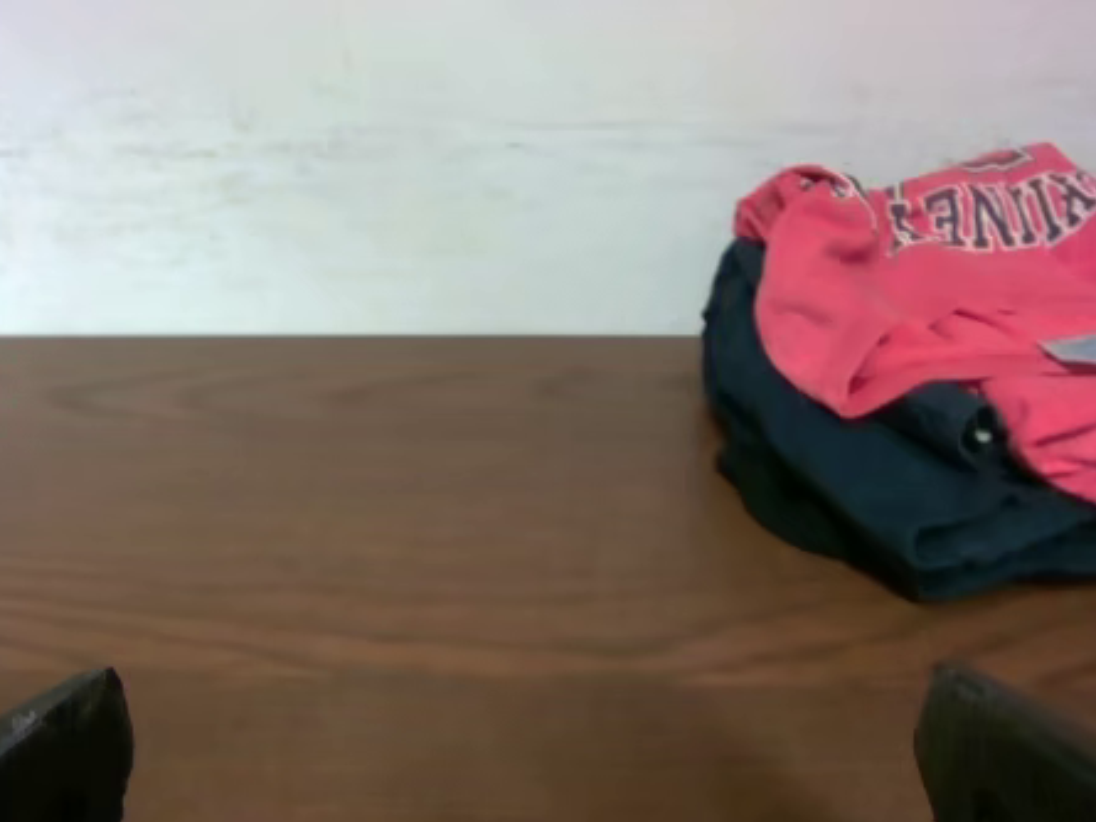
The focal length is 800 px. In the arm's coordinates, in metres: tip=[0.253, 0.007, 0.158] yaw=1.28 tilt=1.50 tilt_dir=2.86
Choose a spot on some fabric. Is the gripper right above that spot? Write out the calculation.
Fabric: at (976, 262)
Spot straight below the gripper: below the picture
Offset right in the picture ≈ 0.234 m
Offset up in the picture ≈ 0.345 m
Picture right, in the arm's axes = (cos(yaw), sin(yaw)) = (cos(1.28), sin(1.28)) = (0.287, 0.958)
Picture up, in the arm's axes = (-sin(yaw), cos(yaw)) = (-0.958, 0.287)
Move = offset right * picture right + offset up * picture up = 0.234 * (0.287, 0.958) + 0.345 * (-0.958, 0.287) = (-0.263, 0.323) m
Target = tip + move = (0.253, 0.007) + (-0.263, 0.323) = (-0.010, 0.330) m
Distance to move = sqrt((-0.263)^2 + 0.323^2) = 0.417 m
Lined up (within 0.02 m)? 0.417 >= 0.02, so no
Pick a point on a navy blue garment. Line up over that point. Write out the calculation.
Navy blue garment: at (895, 490)
Spot straight below the gripper: below the picture
Offset right in the picture ≈ 0.153 m
Offset up in the picture ≈ 0.219 m
Picture right, in the arm's axes = (cos(yaw), sin(yaw)) = (cos(1.28), sin(1.28)) = (0.287, 0.958)
Picture up, in the arm's axes = (-sin(yaw), cos(yaw)) = (-0.958, 0.287)
Move = offset right * picture right + offset up * picture up = 0.153 * (0.287, 0.958) + 0.219 * (-0.958, 0.287) = (-0.166, 0.209) m
Target = tip + move = (0.253, 0.007) + (-0.166, 0.209) = (0.087, 0.216) m
Distance to move = sqrt((-0.166)^2 + 0.209^2) = 0.267 m
Lined up before moving (within 0.02 m)? 0.267 >= 0.02, so no
